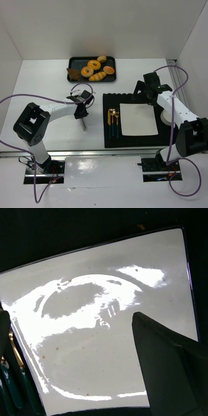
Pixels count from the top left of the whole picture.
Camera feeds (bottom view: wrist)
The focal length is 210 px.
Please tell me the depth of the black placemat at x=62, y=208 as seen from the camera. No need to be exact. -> 0.23m
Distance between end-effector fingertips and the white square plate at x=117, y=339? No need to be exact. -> 0.12m
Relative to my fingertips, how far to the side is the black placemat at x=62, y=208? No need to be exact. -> 0.01m left
